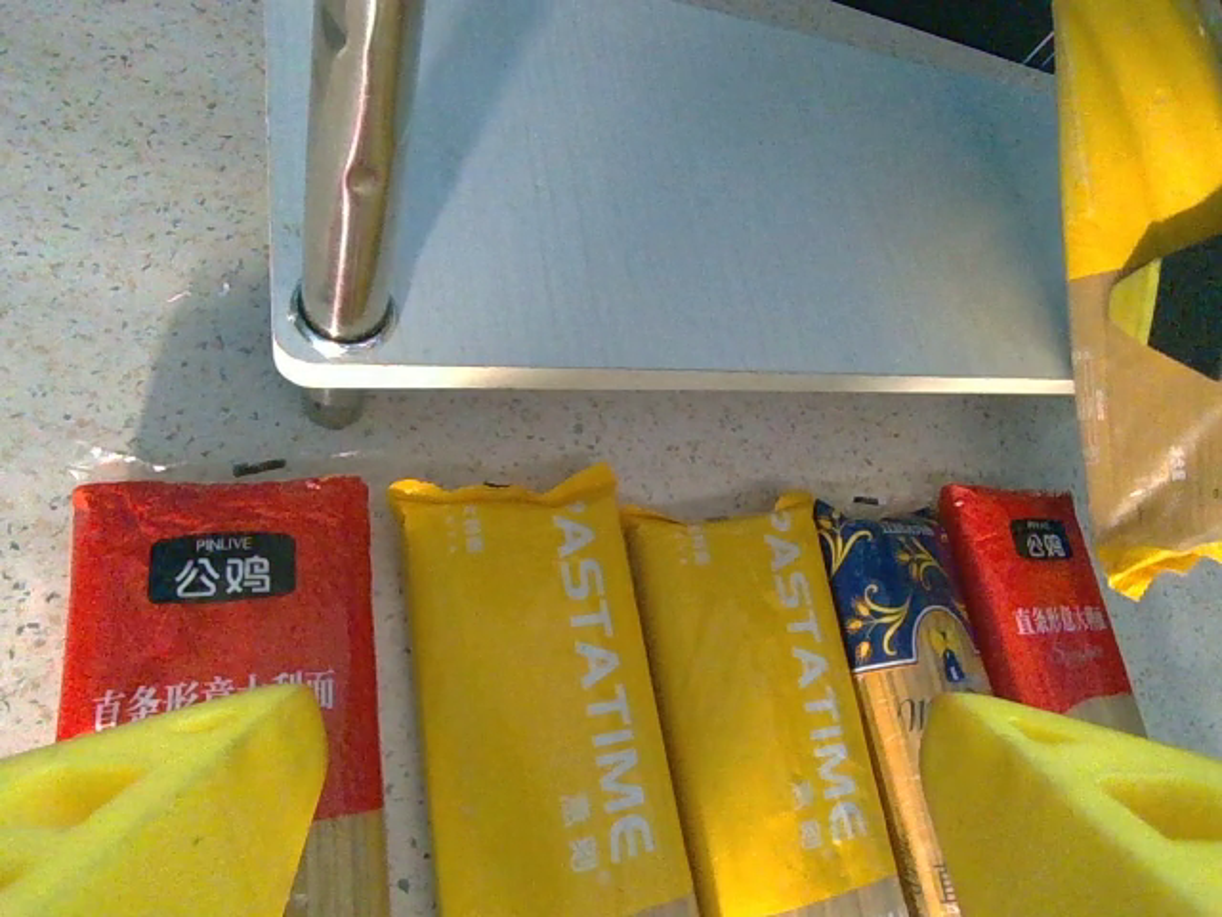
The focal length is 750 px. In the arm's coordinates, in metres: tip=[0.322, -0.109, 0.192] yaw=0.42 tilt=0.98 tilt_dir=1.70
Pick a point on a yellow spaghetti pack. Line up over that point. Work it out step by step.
Yellow spaghetti pack: pixel (554, 812)
Where the gripper would land: (405, 778)
Gap right in the picture ≈ 0.043 m
Gap up in the picture ≈ -0.010 m
Picture right, in the arm's axes = (cos(yaw), sin(yaw)) = (cos(0.42), sin(0.42)) = (0.913, 0.408)
Picture up, in the arm's axes = (-sin(yaw), cos(yaw)) = (-0.408, 0.913)
Move = gap right · picture right + gap up · picture up = 0.043 · (0.913, 0.408) + (-0.010) · (-0.408, 0.913) = (0.043, 0.008) m
Goal = tip + move = (0.322, -0.109) + (0.043, 0.008) = (0.365, -0.101) m
Length of the move = √(0.043² + 0.008²) = 0.044 m
Lined up already (within 0.02 m)? 0.044 ≥ 0.02, so no
